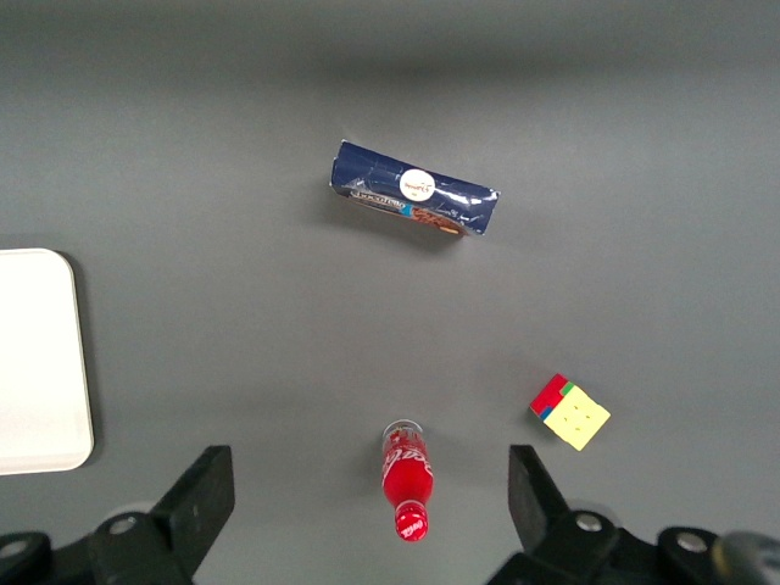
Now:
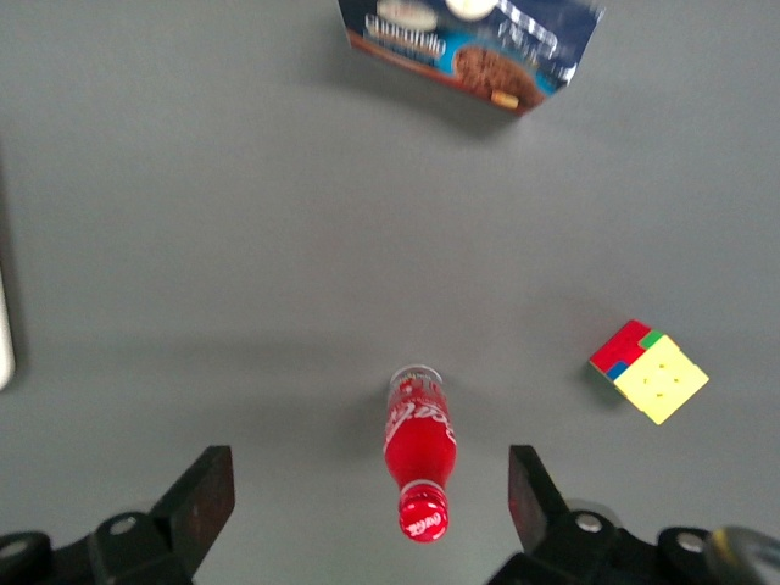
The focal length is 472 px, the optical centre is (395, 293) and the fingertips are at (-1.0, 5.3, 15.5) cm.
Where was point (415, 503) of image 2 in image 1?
[405, 515]
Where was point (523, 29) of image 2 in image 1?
[453, 204]
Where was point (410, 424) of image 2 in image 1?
[399, 464]
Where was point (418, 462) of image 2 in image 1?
[405, 489]
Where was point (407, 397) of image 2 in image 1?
[396, 445]
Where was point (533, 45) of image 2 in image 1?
[459, 213]
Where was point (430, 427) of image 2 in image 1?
[413, 465]
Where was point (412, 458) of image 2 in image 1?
[402, 488]
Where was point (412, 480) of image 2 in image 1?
[403, 501]
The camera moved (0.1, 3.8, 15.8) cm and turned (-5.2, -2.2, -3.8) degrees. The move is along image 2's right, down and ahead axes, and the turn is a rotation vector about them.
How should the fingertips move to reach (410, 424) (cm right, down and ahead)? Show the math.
In image 1: (399, 464)
Lens distortion: small
Corrected for the turn = (399, 464) rotated by (5.2, 2.2, 3.8) degrees = (407, 418)
Shift in y = 418 - 424 = -6 px, too small to triangulate
Depth ~ 33.2 cm
Right of the camera = (x - centre x) * depth / focal length = (410 - 395) * 33.2 / 472 = 1.1 cm
Down from the camera = (y - centre y) * depth / focal length = (424 - 293) * 33.2 / 472 = 9.2 cm
Offset = (right, down, depth) - fingertips = (1.1, 9.2, 33.2) - (-1.0, 5.3, 15.5) = (2.1, 3.9, 17.7) cm
If I closed now, would that point be between the fingertips? no
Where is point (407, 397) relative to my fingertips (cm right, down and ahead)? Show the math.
In image 1: (396, 445)
Lens distortion: small
Corrected for the turn = (396, 445) rotated by (5.2, 2.2, 3.8) degrees = (405, 399)
Shift in x = 405 - 407 = -2 px, too small to triangulate
Depth ~ 37.6 cm
Right of the camera = (x - centre x) * depth / focal length = (407 - 395) * 37.6 / 472 = 1.0 cm
Down from the camera = (y - centre y) * depth / focal length = (397 - 293) * 37.6 / 472 = 8.3 cm
Offset = (right, down, depth) - fingertips = (1.0, 8.3, 37.6) - (-1.0, 5.3, 15.5) = (2.0, 3.0, 22.1) cm
If I closed now, would that point be between the fingertips? no
